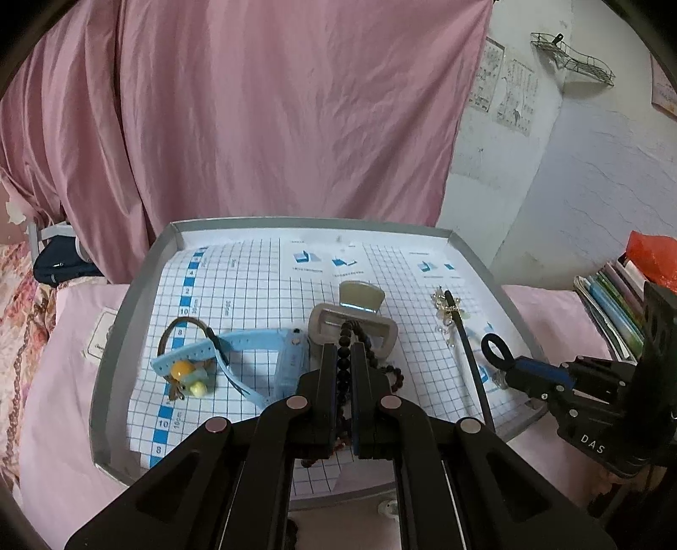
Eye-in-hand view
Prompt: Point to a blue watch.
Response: (292, 360)

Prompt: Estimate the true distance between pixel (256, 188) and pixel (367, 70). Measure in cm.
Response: 43.7 cm

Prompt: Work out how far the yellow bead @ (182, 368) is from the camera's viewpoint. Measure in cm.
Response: 14.0 cm

